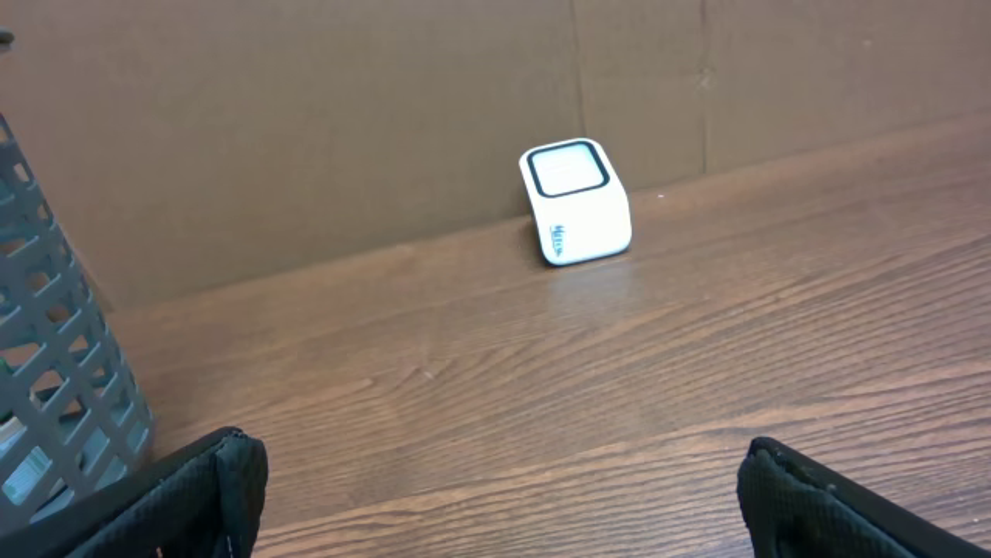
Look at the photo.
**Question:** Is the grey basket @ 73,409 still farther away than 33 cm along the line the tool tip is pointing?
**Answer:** no

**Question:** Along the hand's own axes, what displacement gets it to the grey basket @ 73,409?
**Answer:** 23.3 cm to the left, 11.2 cm down, 14.3 cm forward

